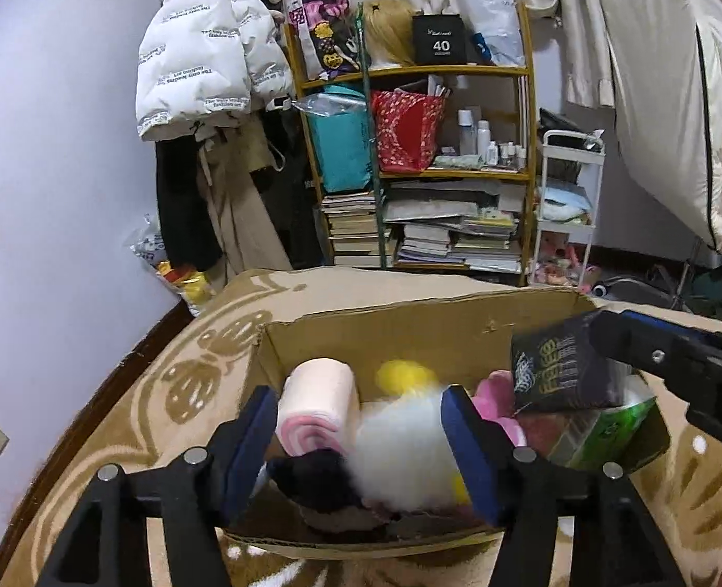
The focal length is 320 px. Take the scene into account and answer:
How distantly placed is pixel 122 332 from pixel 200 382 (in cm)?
88.0

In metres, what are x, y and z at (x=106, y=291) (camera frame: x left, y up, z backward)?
(0.870, 0.019, -0.845)

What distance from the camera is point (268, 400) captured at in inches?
3.98

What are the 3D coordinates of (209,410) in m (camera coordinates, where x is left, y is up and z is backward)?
(0.158, -0.120, -0.292)

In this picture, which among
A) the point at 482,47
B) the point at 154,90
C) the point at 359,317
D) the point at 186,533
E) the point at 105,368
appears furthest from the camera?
the point at 105,368

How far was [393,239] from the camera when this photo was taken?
1089 mm

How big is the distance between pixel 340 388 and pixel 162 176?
0.940 meters

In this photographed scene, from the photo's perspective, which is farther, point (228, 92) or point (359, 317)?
point (228, 92)

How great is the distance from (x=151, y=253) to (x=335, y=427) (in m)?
1.013

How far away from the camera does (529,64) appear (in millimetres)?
618

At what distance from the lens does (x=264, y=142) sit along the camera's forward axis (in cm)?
94.9

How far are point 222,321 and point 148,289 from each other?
0.815 m

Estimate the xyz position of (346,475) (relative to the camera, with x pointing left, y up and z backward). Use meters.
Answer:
(0.007, -0.088, -0.138)

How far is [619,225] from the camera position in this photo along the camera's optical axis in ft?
3.266

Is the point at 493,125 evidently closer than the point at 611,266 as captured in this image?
Yes

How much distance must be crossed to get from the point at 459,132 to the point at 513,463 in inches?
41.16

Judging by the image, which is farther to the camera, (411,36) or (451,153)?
(451,153)

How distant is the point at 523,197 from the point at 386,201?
453mm

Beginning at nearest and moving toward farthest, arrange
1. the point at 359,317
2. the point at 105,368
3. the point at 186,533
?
the point at 186,533 < the point at 359,317 < the point at 105,368

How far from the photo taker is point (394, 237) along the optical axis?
109.0 centimetres

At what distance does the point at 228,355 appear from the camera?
0.382m

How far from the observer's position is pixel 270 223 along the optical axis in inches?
40.34

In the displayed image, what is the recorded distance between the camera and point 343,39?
0.736 m
